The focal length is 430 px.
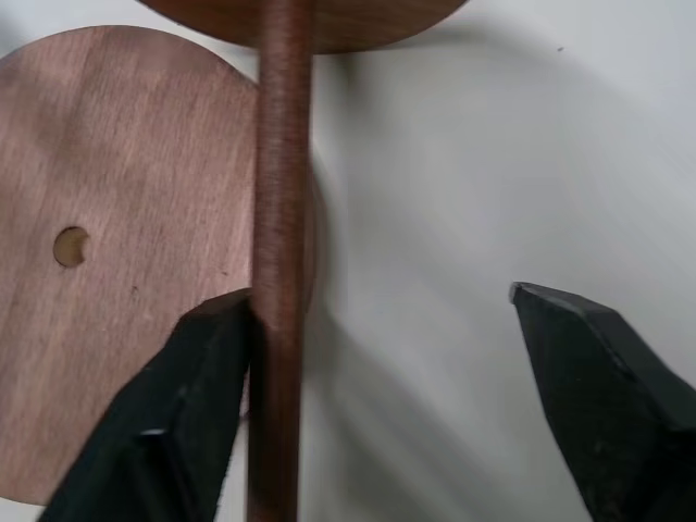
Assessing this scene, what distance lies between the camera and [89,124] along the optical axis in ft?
0.438

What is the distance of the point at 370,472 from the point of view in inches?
4.74

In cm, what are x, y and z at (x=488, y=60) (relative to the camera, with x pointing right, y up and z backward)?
(4.6, 6.2, -13.4)

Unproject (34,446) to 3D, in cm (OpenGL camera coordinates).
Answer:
(-8.8, -5.4, -12.2)

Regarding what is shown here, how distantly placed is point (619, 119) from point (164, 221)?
5.48 inches

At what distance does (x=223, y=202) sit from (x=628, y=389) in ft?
0.344

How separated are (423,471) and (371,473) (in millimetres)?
15

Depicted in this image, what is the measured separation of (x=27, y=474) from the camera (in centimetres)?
12.1

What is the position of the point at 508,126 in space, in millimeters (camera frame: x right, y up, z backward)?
(51, 40, -131)

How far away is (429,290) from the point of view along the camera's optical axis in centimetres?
12.6

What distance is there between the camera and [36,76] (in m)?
0.139

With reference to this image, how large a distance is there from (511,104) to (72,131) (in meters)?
0.138

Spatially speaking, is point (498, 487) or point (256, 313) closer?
point (256, 313)

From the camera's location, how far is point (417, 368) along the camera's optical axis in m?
0.122

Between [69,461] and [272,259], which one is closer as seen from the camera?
[272,259]

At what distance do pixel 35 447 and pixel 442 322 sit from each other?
0.122 m

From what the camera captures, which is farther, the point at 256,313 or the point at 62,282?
the point at 62,282

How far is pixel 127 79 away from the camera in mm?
135

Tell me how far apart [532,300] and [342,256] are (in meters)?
0.056

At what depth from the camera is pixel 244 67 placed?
14.1 centimetres

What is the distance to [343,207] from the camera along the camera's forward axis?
132mm
